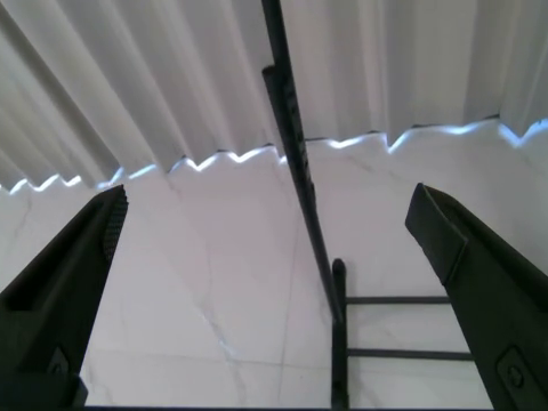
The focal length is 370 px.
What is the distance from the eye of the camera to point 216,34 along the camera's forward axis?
3.428ft

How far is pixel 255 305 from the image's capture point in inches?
41.84

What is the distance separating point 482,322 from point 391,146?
1158 millimetres

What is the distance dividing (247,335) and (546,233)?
0.83 meters

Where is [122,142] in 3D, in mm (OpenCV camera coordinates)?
(-573, -239, 1353)

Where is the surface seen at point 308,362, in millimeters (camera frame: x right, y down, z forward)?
(84, 392, 931)

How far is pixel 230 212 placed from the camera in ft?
4.30

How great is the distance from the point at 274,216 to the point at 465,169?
2.019ft

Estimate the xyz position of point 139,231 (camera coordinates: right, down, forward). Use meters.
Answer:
(-0.499, 0.097, 1.335)

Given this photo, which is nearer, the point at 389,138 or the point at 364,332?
the point at 364,332

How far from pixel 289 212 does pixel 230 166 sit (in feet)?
1.02

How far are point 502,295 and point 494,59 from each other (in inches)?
44.48

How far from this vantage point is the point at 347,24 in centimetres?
101.0

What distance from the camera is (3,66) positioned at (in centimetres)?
112.9

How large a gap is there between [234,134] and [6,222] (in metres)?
1.11

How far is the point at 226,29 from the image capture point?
103.7cm

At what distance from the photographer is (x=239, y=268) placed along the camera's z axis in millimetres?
1158

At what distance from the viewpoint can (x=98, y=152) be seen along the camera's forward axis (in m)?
1.42

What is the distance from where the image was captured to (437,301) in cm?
96.8

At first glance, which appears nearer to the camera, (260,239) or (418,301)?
(418,301)

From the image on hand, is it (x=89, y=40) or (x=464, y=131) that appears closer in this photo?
(x=89, y=40)
